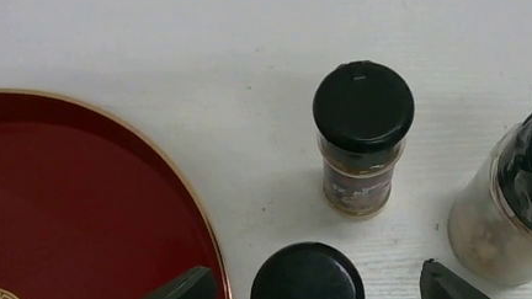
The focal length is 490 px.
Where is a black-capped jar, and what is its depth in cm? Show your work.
Pixel: (363, 103)
Endpoints: (319, 139), (403, 139)
Size in the image = 403 - 319 = 84 px
Physical size ≈ 3.4 cm
Depth = focal length × physical size / size in the image = 490 × 3.4 / 84 = 19.8 cm
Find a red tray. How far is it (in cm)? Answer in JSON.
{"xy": [65, 218], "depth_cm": 28.8}
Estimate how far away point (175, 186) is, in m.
0.279
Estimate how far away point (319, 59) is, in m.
0.319
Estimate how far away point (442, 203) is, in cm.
28.9
